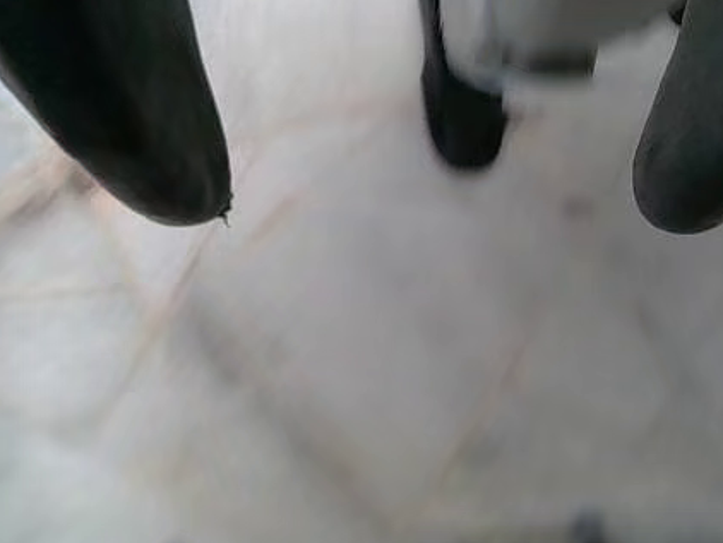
What's the depth of the surface at (338, 245) in this frame?
=> 24.1 inches
The surface at (11, 125) is how far from the surface at (264, 444)?
=> 13.9 inches
For this image, determine the depth of the surface at (538, 175).
=> 23.8 inches
What's the distance from my viewpoint to the surface at (264, 444)?
=> 24.8 inches
depth from camera for the surface at (11, 125)
=> 23.6 inches
Looking at this photo, what's the depth of the surface at (177, 535)?
=> 25.0 inches
Does the gap between the lens and the surface at (216, 281) exceed 10 inches? Write 1 for yes and 0 for no.
=> 1
